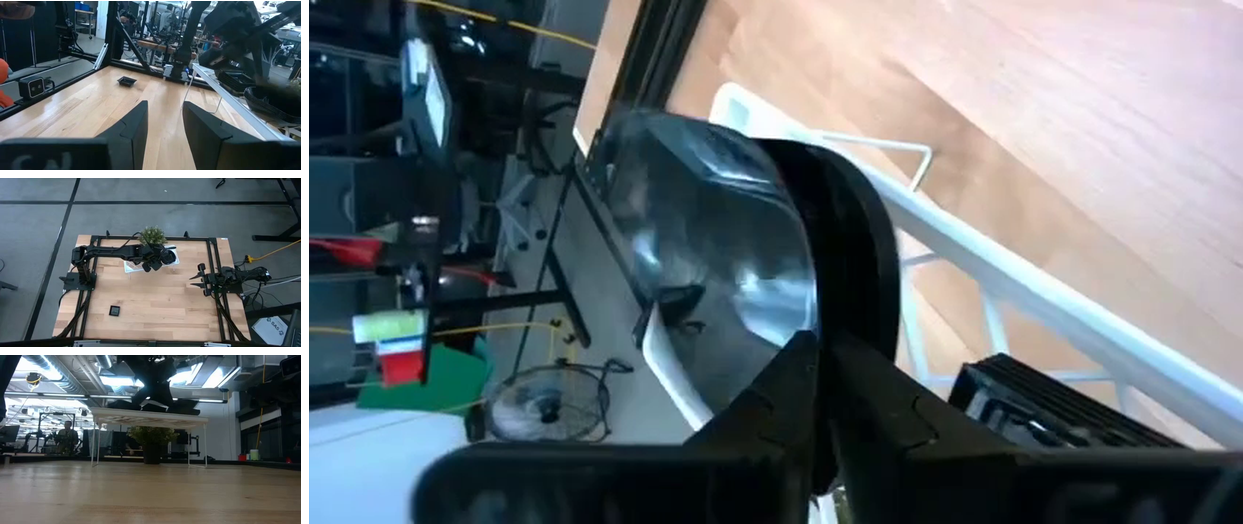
### What's the depth of point x=585, y=396 in this frame?
252.6 cm

### How do point x=893, y=118 and point x=1043, y=334 compare, which is closer to the camera?
point x=1043, y=334

### What depth does the camera see point x=1151, y=396 at?
9.4 cm

### Is point x=457, y=209 farther from the camera than point x=1149, y=73?
yes

### How far away does point x=855, y=195 sit from the point where this was shot?
11.5 cm

### How far off is point x=457, y=209 from point x=1151, y=396?
224.0 cm

### Determine the distance from point x=1043, y=334 to point x=585, y=396.
265.2 cm

